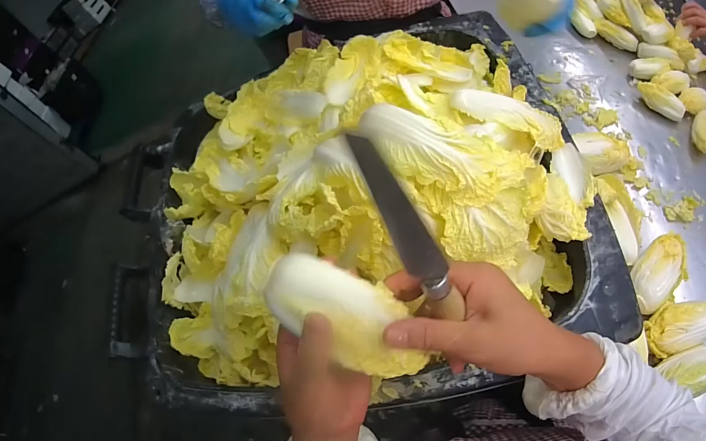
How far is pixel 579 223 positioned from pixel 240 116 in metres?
0.477

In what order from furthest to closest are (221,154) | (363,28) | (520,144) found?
(363,28) → (221,154) → (520,144)

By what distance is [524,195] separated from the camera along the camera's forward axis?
31.5 cm

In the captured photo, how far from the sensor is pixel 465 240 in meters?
0.313

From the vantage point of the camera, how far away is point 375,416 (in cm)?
116.8

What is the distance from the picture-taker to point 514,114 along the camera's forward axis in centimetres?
38.6

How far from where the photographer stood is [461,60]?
0.477 meters

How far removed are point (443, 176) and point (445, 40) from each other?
14.46 inches

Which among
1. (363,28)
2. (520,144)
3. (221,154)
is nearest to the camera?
(520,144)

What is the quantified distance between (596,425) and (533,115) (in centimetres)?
32.9

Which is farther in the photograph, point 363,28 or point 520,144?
point 363,28

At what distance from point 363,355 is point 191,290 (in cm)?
35.8

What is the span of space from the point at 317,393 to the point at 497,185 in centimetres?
22.2

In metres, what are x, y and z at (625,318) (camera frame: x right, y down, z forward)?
(0.288, 0.096, 0.311)

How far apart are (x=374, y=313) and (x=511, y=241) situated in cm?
15.6

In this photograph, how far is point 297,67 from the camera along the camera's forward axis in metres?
0.548

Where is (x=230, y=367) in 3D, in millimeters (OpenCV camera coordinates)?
(-147, 177, 416)

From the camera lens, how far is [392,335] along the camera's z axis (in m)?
0.229

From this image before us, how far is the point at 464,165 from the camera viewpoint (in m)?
0.308

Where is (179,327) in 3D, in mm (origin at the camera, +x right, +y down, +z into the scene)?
(-246, 150, 481)

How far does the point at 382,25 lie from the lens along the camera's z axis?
633 mm

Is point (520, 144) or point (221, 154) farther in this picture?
point (221, 154)
